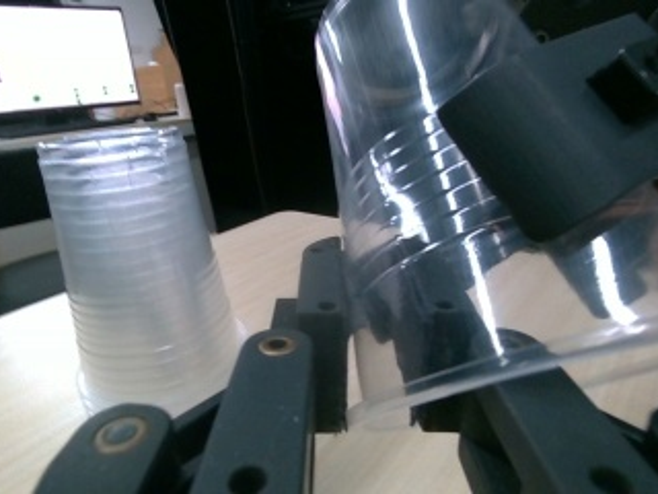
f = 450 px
Prompt: Tell me by how much pixel [134, 241] is farther from the camera than pixel [387, 270]. (in cm) Round it. Format: JSON
Response: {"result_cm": 7}

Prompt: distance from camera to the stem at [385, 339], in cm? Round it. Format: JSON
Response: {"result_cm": null}

Prompt: Work out which of pixel [138, 134] and pixel [35, 369] is closer to the camera. Format: JSON
Response: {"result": "pixel [138, 134]"}

Prompt: What depth does the camera see the lit monitor at [33, 54] at, in cm? Round it. Format: JSON
Response: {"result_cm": 138}

Prompt: Can you see the cup? Format: JSON
Response: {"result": true}

